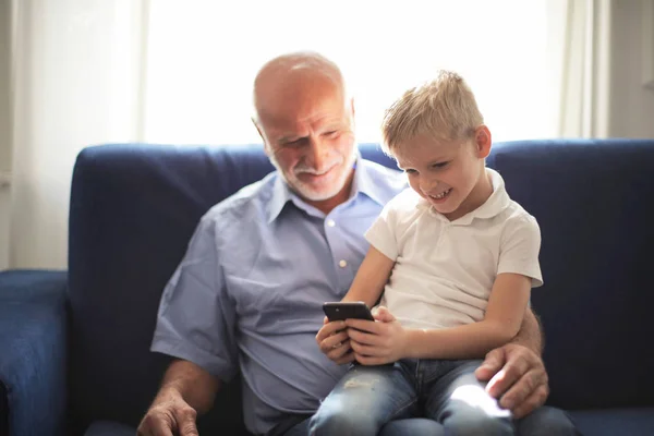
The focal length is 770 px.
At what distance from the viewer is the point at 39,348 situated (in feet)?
5.57

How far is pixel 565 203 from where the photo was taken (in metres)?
2.00

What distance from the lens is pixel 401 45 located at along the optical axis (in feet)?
7.89

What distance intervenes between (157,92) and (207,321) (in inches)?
33.2

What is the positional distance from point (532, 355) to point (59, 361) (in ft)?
3.56

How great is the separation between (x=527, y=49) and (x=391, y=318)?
4.13 ft

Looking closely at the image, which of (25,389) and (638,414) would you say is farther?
(638,414)

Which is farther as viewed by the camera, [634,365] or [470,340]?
[634,365]

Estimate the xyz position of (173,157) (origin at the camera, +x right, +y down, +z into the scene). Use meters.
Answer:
(-0.41, -0.16, 2.04)

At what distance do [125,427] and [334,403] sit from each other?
0.70 meters

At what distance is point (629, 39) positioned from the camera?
2.52 m

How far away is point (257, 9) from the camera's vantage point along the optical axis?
2.38m

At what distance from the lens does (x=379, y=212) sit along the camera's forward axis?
6.35 ft

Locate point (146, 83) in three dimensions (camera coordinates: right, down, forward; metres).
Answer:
(-0.55, -0.41, 2.36)

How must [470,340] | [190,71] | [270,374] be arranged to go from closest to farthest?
[470,340] < [270,374] < [190,71]

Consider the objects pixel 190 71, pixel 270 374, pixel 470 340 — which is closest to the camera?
pixel 470 340

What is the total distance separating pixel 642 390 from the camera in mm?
1970

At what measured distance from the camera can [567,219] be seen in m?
1.99

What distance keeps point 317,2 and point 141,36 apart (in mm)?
552

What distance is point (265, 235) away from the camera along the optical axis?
75.2 inches

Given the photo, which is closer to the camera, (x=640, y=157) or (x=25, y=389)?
(x=25, y=389)

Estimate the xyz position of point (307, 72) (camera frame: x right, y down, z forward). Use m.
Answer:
(-0.05, -0.35, 1.86)

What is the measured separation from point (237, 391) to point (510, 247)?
81 centimetres
